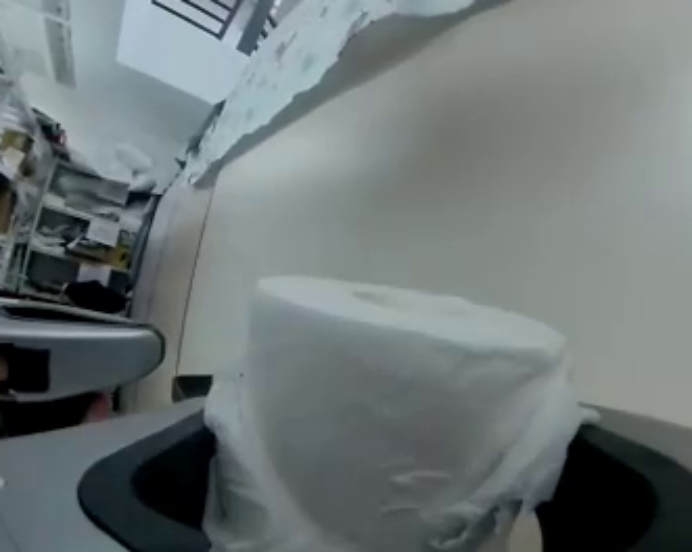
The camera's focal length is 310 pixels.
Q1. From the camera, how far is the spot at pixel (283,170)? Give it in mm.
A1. Somewhere near 441 mm.

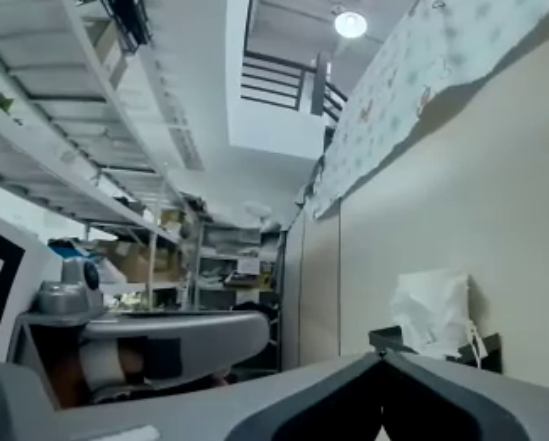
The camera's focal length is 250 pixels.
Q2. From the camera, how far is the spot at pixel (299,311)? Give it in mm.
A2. Somewhere near 1764 mm.

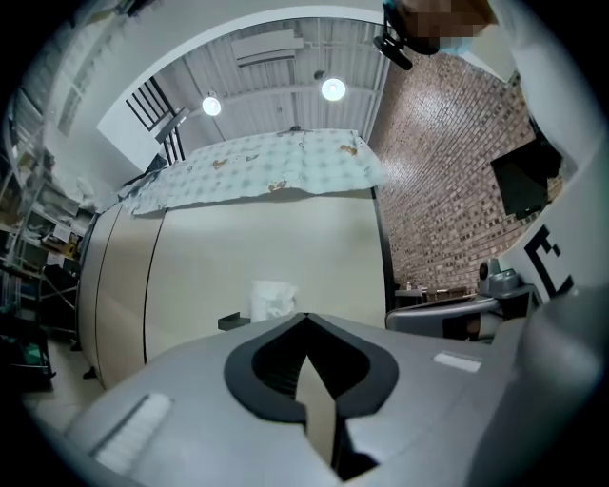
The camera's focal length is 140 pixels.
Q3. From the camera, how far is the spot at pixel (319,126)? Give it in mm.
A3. Somewhere near 3780 mm.

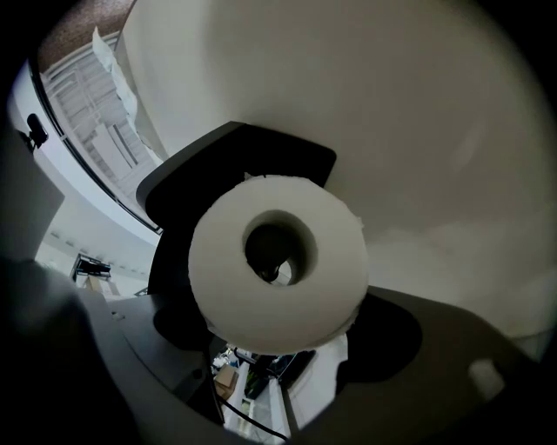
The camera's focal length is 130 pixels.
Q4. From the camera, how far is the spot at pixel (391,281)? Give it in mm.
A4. Somewhere near 148 mm.

